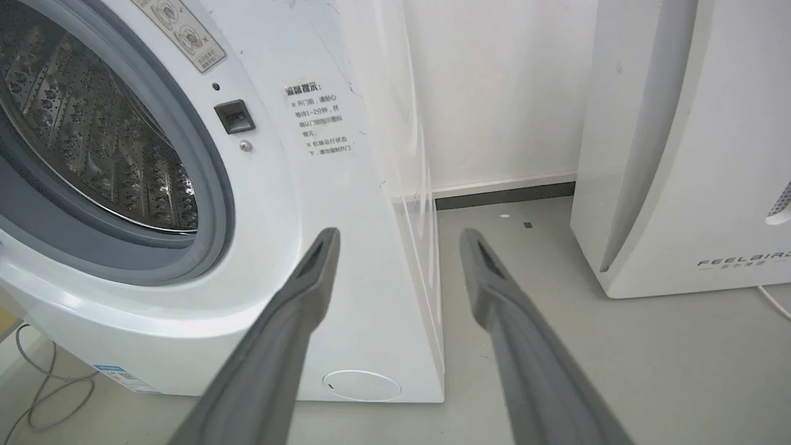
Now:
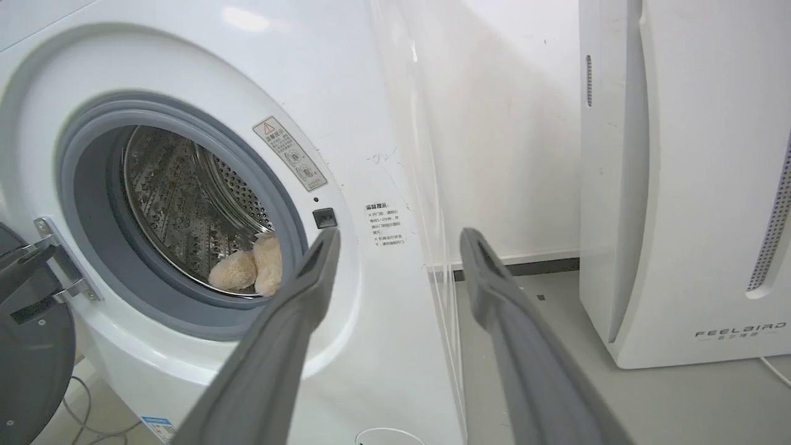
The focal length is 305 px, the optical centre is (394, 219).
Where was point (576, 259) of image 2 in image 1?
[571, 184]
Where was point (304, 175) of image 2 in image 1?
[190, 44]
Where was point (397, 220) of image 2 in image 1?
[336, 112]
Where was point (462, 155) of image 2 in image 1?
[446, 59]
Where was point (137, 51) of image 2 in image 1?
out of view
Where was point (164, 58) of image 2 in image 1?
out of view
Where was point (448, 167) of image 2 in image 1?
[429, 75]
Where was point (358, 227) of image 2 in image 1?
[279, 125]
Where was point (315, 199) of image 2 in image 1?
[215, 86]
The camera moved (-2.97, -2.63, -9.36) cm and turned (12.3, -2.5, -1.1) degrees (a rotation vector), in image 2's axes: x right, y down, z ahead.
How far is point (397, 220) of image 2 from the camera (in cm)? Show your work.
Same point in image 1: (336, 112)
Lens distortion: small
With the camera's turn undone = (336, 112) rotated by (-12.3, 2.5, 1.1) degrees = (354, 181)
Parallax in x = 354 - 397 = -43 px
Pixels from centre = 354 - 394 = -40 px
Depth = (focal length * move right - pixels from centre * move ahead) / parallax = (305 * (-2.97) - (-40) * (-9.36)) / (-43) = (-905.85 - 374.4) / (-43) = -1280.25 / (-43) = 29.8 cm
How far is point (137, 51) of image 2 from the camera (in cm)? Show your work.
Same point in image 1: out of view, so can't triangulate
Depth by eye ~ 28.1 cm
